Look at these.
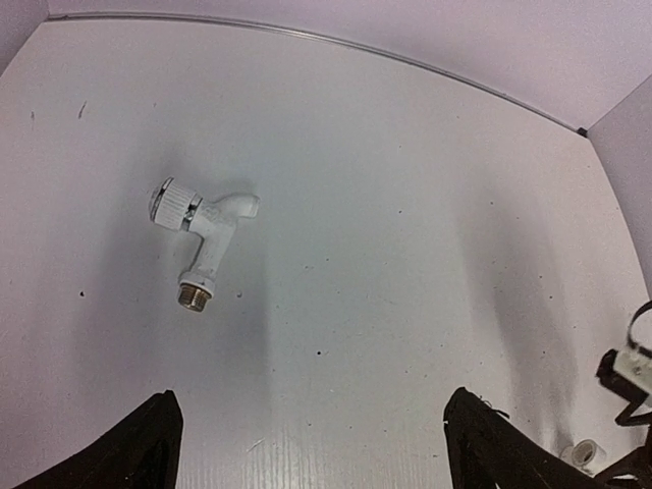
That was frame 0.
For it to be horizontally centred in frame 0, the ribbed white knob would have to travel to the right.
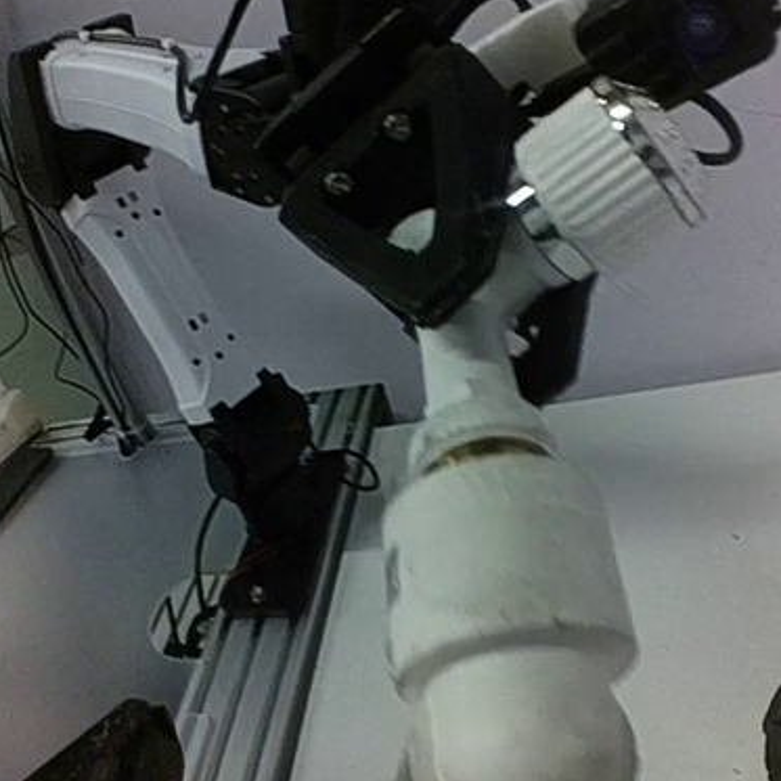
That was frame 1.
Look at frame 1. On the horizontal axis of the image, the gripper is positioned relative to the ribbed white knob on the left.
